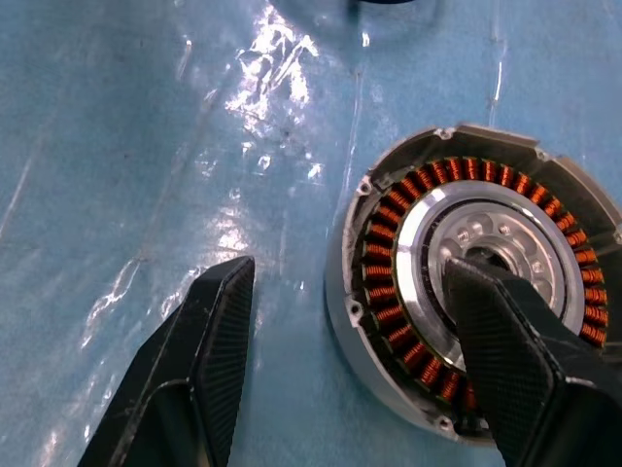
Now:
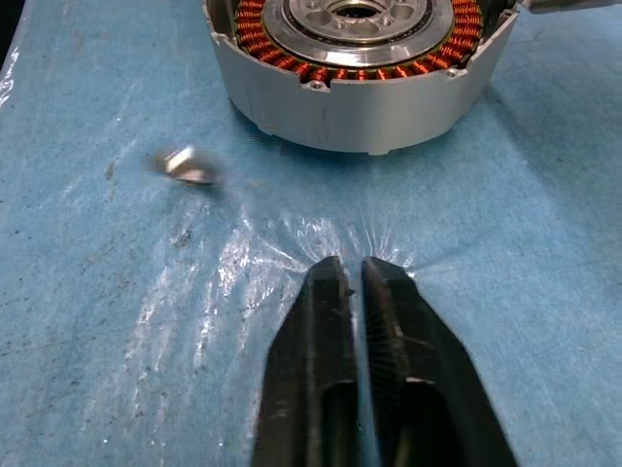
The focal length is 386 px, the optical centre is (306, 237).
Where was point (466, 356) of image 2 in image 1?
on the gripper
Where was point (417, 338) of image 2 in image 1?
on the gripper
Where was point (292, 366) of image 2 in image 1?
on the gripper
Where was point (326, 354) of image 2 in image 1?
on the gripper
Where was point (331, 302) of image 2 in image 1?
on the gripper
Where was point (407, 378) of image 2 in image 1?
on the gripper
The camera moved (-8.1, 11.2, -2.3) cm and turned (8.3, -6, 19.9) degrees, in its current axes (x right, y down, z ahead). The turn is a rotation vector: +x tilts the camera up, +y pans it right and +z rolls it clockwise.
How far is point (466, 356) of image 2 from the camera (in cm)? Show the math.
Match in image 1: it moves with the camera, so can't triangulate
Depth by eye ≈ 6.6 cm
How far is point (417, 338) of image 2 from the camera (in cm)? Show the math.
Match in image 1: it moves with the camera, so can't triangulate
Depth by eye ≈ 6.7 cm
